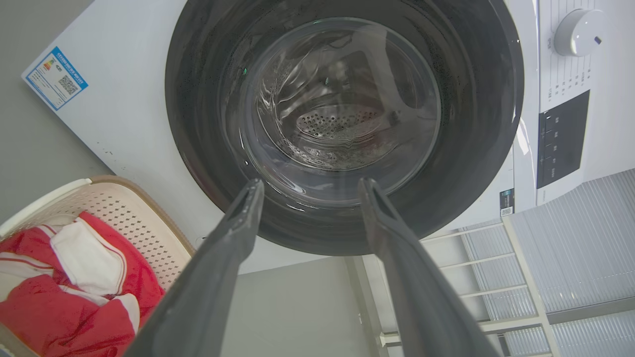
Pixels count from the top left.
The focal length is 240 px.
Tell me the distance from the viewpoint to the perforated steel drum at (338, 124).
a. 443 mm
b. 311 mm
a
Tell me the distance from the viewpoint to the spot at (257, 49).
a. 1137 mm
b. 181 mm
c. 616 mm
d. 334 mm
d
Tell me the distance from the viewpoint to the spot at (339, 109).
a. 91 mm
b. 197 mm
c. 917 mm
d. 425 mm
d
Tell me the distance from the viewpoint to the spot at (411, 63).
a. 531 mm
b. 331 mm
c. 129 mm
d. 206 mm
b
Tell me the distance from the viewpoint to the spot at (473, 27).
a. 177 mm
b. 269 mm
b
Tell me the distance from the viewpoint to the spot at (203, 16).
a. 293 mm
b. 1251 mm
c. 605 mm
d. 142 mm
a
